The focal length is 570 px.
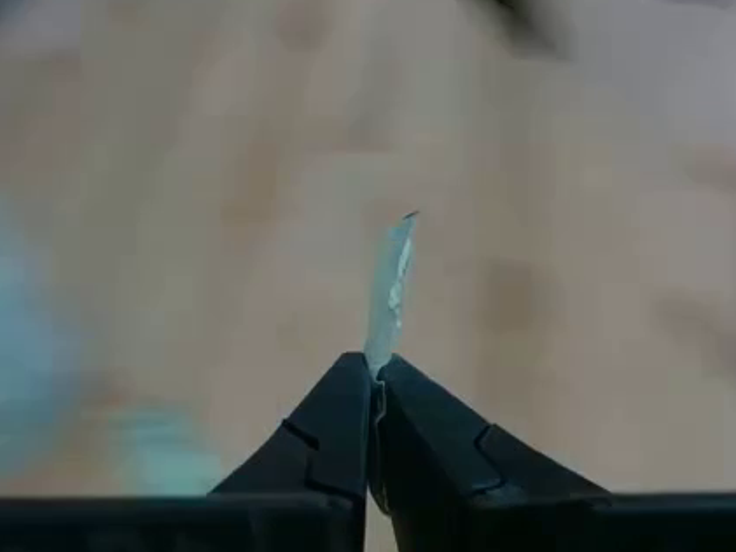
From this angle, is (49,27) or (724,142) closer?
(724,142)

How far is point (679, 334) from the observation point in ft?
0.73

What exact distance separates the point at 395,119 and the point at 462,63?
0.06 meters

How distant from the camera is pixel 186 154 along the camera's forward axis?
30.2cm

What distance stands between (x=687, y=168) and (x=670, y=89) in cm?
5.5

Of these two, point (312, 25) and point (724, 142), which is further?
point (312, 25)

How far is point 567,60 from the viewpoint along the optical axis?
1.051ft

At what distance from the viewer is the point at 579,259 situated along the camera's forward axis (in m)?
0.25

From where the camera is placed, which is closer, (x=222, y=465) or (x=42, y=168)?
(x=222, y=465)

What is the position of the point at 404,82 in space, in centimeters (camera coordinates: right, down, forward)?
(1.9, -10.7, 32.0)

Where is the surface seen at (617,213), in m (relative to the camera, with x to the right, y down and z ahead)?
(0.109, -0.027, 0.258)

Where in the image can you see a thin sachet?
(388, 290)

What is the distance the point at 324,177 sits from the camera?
0.28 metres

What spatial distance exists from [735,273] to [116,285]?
0.862 ft

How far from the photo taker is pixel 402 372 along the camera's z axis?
0.316 ft

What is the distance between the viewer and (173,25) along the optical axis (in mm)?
376

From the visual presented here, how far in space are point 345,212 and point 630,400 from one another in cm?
14.2

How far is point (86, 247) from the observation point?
27.0 cm
